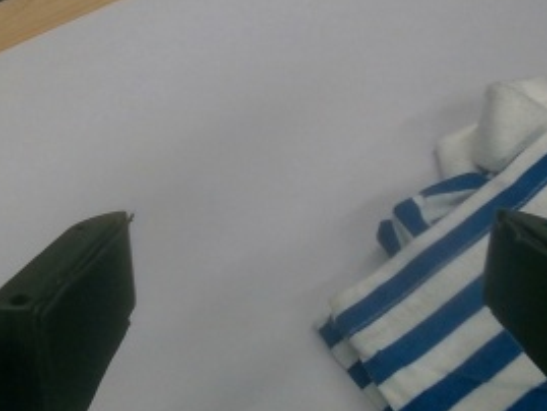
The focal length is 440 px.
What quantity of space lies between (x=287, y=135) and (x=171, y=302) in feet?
0.330

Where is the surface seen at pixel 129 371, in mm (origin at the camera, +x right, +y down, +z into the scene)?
(-55, 64, 167)

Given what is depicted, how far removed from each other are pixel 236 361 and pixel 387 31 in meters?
0.207

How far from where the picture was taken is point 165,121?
234mm

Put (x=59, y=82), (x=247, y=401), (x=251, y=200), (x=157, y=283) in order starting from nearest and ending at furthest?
(x=247, y=401) → (x=157, y=283) → (x=251, y=200) → (x=59, y=82)

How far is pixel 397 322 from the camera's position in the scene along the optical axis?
6.26 inches

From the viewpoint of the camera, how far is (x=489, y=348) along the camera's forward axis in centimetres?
15.0

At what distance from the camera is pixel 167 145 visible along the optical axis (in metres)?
0.226

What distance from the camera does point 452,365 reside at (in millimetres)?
149

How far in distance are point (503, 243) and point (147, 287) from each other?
0.140 m

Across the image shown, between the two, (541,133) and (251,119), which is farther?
(251,119)

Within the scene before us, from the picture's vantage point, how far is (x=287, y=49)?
0.855 feet

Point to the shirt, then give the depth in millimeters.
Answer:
(452, 322), 156 millimeters

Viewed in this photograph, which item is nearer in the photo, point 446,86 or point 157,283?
point 157,283

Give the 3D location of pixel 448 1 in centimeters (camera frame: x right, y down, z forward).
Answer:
(10.9, -12.8, 27.9)

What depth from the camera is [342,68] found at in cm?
25.0

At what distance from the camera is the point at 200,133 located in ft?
0.750

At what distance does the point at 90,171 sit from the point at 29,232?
0.133ft
